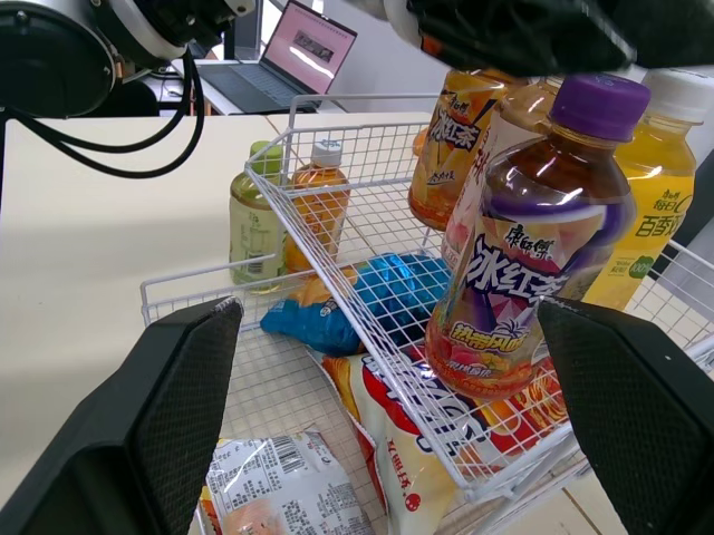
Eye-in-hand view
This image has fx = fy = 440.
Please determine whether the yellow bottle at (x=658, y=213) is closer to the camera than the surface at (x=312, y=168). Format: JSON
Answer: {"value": true}
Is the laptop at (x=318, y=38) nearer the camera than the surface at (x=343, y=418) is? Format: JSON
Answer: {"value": false}
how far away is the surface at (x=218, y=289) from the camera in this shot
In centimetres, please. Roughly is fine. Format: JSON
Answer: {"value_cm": 46}
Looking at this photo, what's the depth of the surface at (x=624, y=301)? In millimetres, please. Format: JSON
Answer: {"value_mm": 248}
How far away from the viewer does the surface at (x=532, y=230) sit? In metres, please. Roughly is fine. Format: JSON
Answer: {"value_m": 0.17}
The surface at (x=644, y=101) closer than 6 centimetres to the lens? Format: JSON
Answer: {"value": false}
